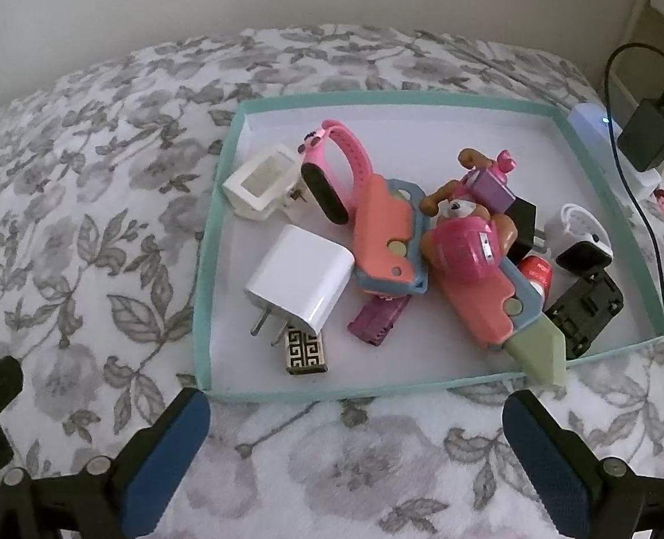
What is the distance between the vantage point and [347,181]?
0.26 metres

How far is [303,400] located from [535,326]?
0.13 meters

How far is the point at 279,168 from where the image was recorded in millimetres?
229

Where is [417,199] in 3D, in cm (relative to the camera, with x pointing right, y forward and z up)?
(5.1, 20.5, 4.3)

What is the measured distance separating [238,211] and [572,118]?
343 mm

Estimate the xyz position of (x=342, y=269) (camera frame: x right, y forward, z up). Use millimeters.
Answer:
(5, 174, 0)

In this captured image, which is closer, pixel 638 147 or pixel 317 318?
pixel 317 318

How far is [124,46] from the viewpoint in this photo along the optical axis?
461 millimetres

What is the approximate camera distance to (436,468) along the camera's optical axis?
0.532 ft

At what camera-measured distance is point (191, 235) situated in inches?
9.67

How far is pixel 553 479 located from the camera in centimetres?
6.3

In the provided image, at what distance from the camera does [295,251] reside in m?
0.18

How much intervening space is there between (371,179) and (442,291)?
81mm

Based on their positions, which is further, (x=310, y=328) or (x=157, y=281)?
(x=157, y=281)

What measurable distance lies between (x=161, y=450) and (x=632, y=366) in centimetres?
27.6

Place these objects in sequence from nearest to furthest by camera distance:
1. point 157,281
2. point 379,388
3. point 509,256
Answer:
point 379,388
point 509,256
point 157,281

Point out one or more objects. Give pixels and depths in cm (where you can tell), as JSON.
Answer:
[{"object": "shallow teal-rimmed tray", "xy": [461, 101], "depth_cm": 27.6}, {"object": "patterned lighter", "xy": [307, 358], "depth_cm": 18.0}, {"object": "pink watch", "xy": [330, 170]}, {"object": "floral bedspread", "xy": [77, 205], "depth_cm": 27.5}, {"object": "white charger", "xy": [298, 280], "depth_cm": 17.0}, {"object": "white power strip", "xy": [591, 122], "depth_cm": 26.6}]

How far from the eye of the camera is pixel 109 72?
1.386 feet
